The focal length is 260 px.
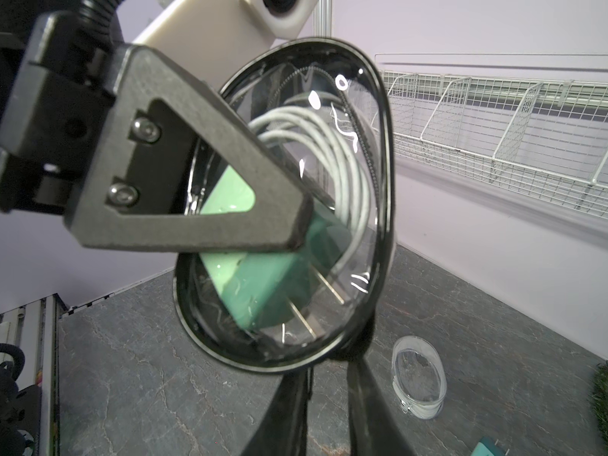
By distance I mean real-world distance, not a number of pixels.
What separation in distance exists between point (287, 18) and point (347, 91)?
4.6cm

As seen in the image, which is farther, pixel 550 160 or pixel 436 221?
pixel 436 221

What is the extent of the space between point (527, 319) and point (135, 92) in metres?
0.680

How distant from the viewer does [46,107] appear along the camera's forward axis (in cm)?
7.7

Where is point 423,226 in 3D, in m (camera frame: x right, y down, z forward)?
(0.318, -0.005, 0.651)

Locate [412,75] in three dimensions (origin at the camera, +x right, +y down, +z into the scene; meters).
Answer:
(0.241, -0.314, 0.538)

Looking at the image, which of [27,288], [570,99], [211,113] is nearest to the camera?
[211,113]

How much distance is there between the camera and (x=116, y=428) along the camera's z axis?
1.261 ft

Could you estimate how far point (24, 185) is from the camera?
8.3 centimetres

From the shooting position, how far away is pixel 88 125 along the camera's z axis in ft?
0.278

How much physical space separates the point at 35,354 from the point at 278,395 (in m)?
0.626

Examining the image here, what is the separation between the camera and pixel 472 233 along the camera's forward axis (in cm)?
55.5

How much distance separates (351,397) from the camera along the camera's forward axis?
0.074 metres

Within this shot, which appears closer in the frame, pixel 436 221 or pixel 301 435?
pixel 301 435

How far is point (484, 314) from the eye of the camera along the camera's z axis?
0.500 m

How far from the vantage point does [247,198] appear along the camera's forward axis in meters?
0.073

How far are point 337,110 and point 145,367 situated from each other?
1.713 ft
